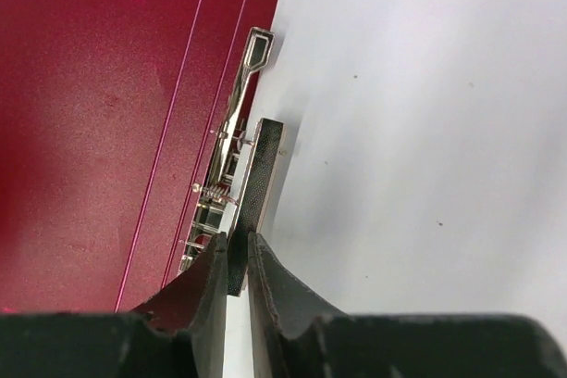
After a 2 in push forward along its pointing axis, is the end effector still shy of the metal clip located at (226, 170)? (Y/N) N
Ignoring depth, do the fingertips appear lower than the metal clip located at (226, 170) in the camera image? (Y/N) Y
